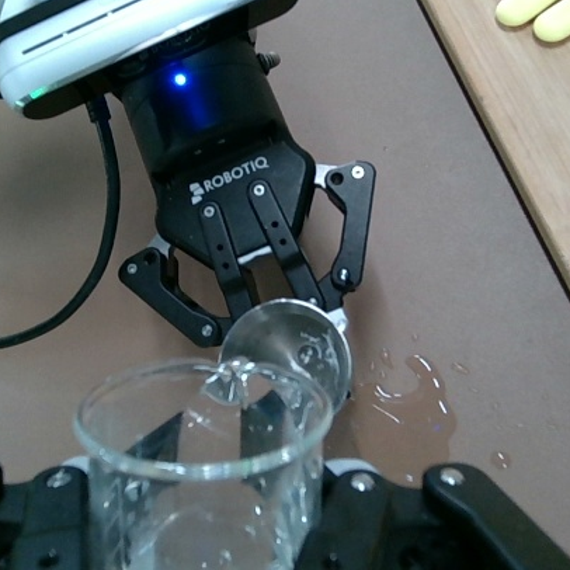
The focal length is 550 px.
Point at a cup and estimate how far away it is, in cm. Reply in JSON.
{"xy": [205, 449], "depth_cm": 15.0}
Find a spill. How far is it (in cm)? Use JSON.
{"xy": [402, 419], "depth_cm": 30.9}
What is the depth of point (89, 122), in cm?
45.8
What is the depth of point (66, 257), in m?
0.421
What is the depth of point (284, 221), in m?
0.228
